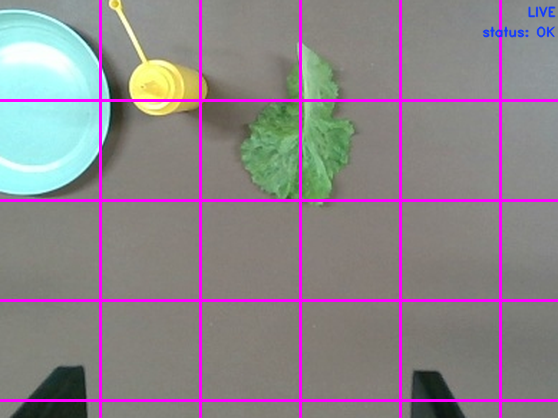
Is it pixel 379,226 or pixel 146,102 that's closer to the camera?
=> pixel 146,102
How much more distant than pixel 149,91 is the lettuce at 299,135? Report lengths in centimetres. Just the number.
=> 13.6
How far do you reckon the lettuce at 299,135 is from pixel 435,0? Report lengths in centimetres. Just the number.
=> 20.9
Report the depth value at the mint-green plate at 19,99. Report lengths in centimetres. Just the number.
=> 61.4
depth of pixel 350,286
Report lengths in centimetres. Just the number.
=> 65.0
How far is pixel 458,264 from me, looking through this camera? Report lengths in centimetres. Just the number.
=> 64.1
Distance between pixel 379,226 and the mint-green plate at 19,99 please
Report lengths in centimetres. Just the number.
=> 42.7
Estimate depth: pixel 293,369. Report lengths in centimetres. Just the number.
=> 67.1
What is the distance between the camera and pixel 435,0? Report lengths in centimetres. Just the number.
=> 58.8
